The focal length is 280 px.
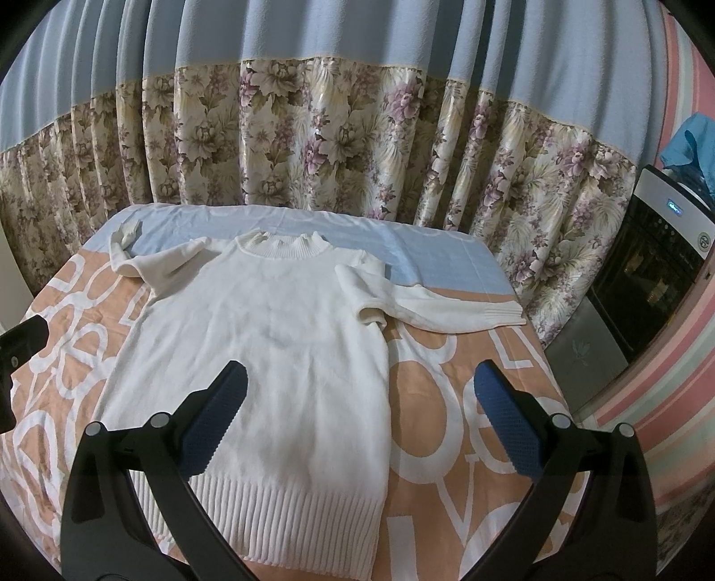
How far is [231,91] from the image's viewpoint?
0.63 meters

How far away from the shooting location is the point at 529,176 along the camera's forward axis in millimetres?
698

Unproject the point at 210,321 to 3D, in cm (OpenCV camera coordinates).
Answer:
(-20.9, 5.1, 34.9)

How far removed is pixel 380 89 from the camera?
62.9cm

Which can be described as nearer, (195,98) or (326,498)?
(326,498)

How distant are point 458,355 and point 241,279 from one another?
1.174 feet

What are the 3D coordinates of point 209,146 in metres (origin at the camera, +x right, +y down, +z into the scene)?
(-0.469, -0.438, 0.699)

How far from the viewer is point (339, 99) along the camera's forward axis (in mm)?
602

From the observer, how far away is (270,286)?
0.42 meters

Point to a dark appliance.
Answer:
(648, 268)

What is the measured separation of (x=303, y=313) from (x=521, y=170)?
0.78 m

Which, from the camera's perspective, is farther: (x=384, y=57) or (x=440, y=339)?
(x=384, y=57)

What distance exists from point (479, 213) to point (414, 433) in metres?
0.71

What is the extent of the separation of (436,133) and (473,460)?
0.74 m

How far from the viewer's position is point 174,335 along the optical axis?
12.45 inches

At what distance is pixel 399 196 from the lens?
0.77 meters

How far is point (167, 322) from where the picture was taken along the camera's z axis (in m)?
0.33

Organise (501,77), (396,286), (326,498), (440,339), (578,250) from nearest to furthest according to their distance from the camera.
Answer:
(326,498)
(440,339)
(396,286)
(501,77)
(578,250)
